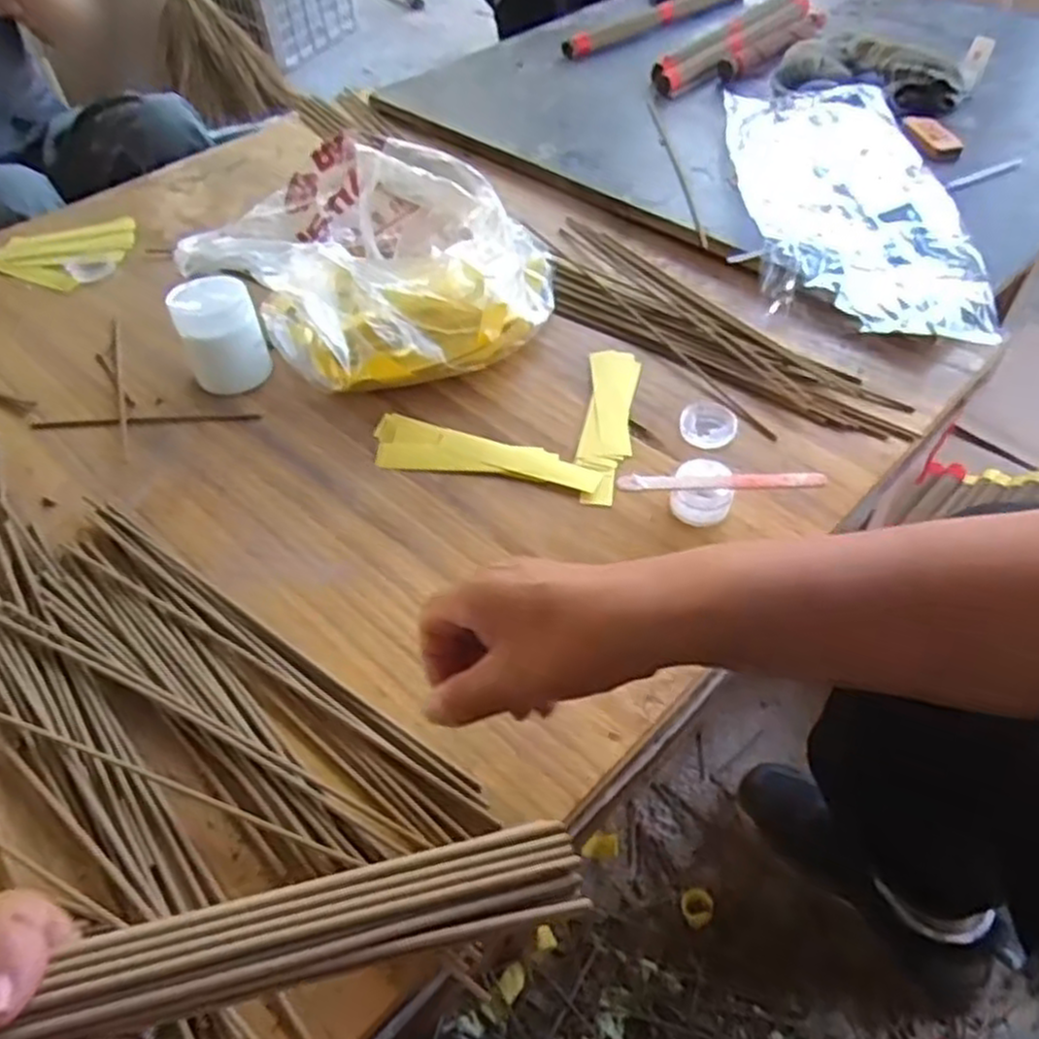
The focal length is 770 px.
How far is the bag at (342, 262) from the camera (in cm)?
59.7
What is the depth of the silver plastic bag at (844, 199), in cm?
67.2
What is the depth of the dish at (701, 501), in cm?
47.2
